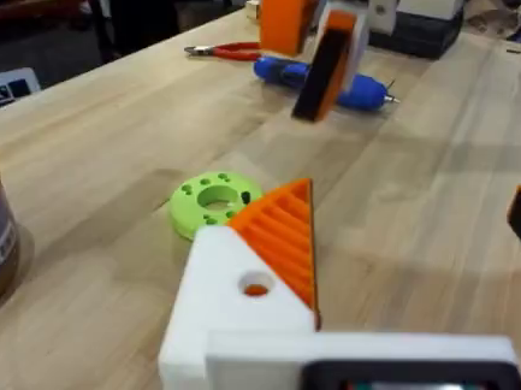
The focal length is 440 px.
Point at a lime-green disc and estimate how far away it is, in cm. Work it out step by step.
Position in the image: (211, 198)
Opposite edges: (171, 217), (252, 180)
Size in pixels = √((252 − 171)² + (217 − 180)²) = 89 px
Real size ≈ 8.5 cm
Depth = focal length × real size / size in pixels = 440 × 8.5 / 89 = 42.0 cm
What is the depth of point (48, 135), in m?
0.53
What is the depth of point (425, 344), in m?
0.10
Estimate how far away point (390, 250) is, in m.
0.40
